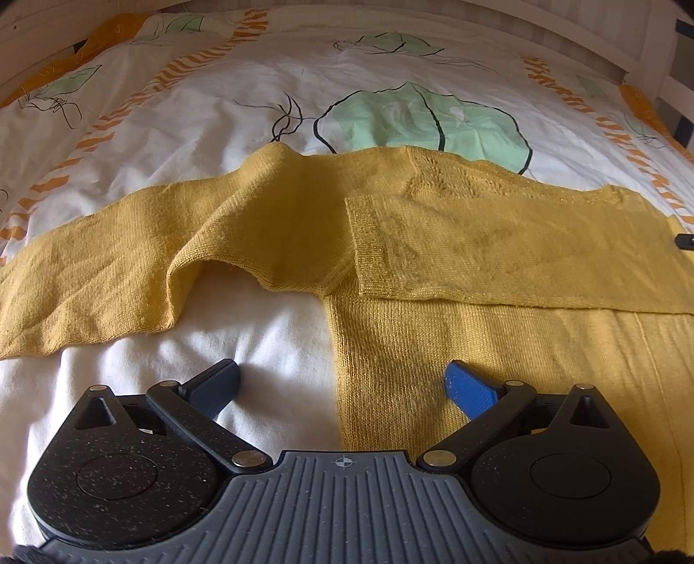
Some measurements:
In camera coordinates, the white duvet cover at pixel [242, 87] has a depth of 35.3cm.
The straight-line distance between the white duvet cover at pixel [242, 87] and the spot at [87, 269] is 32.9cm.
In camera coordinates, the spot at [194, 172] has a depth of 21.3cm.
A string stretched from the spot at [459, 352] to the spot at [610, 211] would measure 21.3cm.
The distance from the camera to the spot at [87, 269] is 14.7cm.
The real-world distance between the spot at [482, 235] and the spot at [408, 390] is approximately 10.5cm.
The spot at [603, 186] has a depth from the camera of 23.1cm.
